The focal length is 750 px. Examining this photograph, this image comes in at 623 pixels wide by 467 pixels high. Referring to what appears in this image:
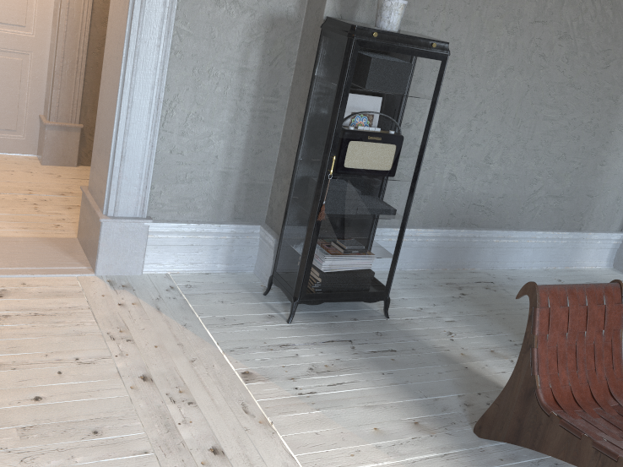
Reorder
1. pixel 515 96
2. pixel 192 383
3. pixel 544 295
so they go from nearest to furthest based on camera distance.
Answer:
pixel 544 295 < pixel 192 383 < pixel 515 96

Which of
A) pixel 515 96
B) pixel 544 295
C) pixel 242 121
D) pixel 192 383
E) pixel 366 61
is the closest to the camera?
pixel 544 295

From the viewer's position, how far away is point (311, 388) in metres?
3.18

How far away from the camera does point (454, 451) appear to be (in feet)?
9.67

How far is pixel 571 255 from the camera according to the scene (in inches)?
214

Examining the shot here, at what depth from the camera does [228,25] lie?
3642 millimetres

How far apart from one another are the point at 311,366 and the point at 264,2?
1.78 m

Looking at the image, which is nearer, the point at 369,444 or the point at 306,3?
the point at 369,444

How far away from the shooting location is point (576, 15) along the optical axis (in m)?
4.61

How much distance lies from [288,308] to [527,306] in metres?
1.59

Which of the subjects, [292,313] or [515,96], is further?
[515,96]

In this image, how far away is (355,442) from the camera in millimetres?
2880

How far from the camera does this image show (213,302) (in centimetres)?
376

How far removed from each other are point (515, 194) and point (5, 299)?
3.20 m

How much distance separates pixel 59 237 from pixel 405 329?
194 cm

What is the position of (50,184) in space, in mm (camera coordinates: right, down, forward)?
(-1704, -321, 4922)

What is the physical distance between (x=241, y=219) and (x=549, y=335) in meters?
1.86

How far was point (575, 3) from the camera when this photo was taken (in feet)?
15.0

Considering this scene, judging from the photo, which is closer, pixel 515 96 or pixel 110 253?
pixel 110 253

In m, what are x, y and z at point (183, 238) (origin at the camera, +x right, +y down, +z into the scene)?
(-0.67, 0.03, 3.95)

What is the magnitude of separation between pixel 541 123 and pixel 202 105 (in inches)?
91.4

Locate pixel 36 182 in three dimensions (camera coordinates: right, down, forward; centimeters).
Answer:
(-178, -33, 490)

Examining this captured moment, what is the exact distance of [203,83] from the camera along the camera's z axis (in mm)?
3697
